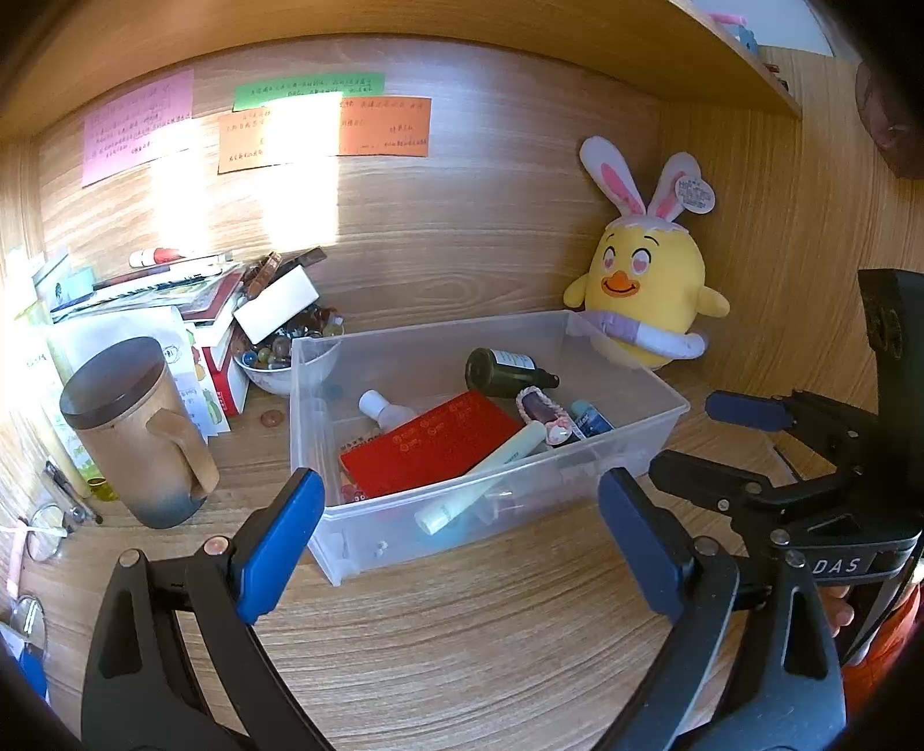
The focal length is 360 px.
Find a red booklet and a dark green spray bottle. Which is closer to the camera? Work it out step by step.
Red booklet: at (433, 442), depth ≈ 23.5 cm
Dark green spray bottle: at (509, 370), depth ≈ 29.1 cm
Depths: 23.5 < 29.1
Closer: red booklet
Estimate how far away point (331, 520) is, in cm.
13.5
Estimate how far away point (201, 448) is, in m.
0.15
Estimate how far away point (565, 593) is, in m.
0.18
